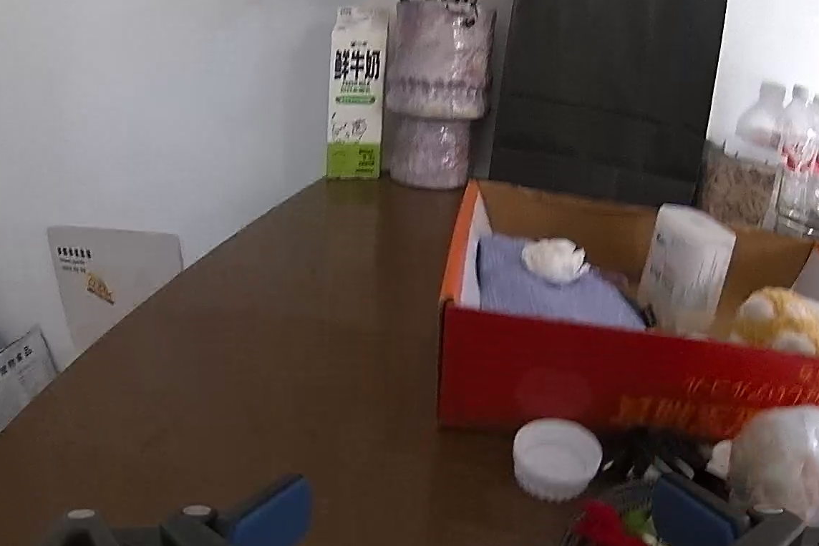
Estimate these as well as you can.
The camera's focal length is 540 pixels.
The width across the white tissue at column 558, row 260 works out to 4.1cm.
Along the camera's viewing axis, the milk carton at column 363, row 30 is 58.2cm out.
The black paper bag at column 613, row 46 sits 54.5cm from the camera.
Given the cardboard box at column 510, row 373 and the white tissue at column 558, row 260, the farther one from the lens is the white tissue.
